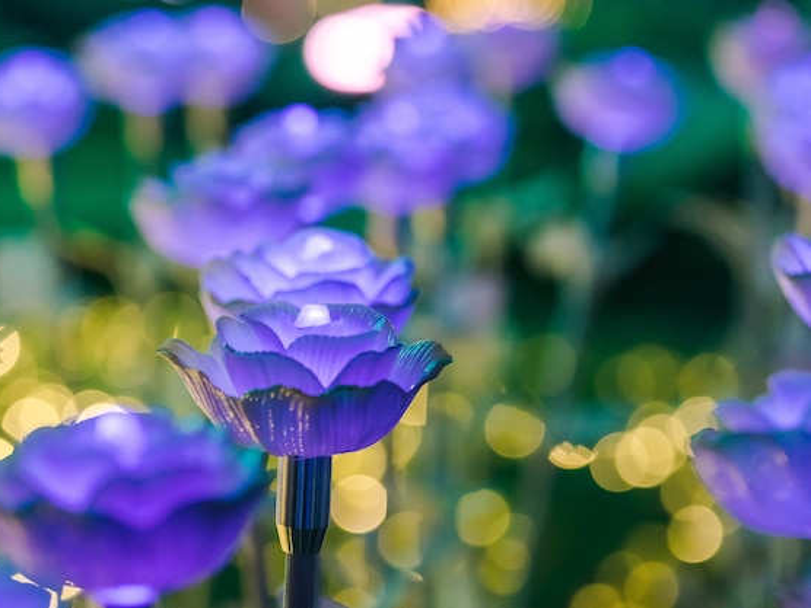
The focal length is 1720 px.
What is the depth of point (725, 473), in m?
0.742
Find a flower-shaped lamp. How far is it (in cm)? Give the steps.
Location: (311, 276)
Edges: (202, 276), (412, 276)
Apparent size = 412 − 202 = 210 px
True size ≈ 9.3 cm
Distance from the camera = focal length × true size ÷ apparent size = 1720 × 9.3 ÷ 210 = 76.2 cm
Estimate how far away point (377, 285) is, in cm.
75.6
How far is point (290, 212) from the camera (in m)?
0.944
